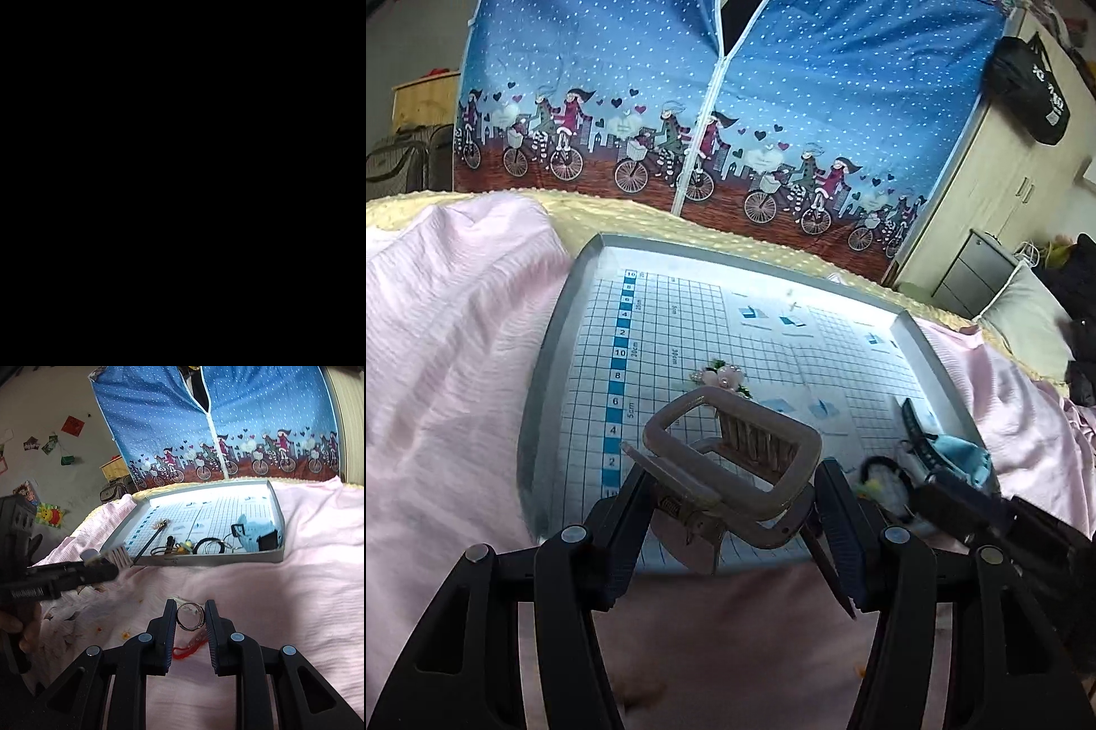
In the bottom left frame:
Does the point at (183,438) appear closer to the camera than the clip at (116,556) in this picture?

Nope.

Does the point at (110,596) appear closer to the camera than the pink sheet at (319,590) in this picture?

Nope.

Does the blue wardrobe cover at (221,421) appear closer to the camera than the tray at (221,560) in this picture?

Nope.

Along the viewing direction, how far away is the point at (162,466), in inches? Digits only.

44.3

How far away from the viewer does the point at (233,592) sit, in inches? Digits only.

7.8

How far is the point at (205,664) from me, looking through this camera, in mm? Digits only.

129

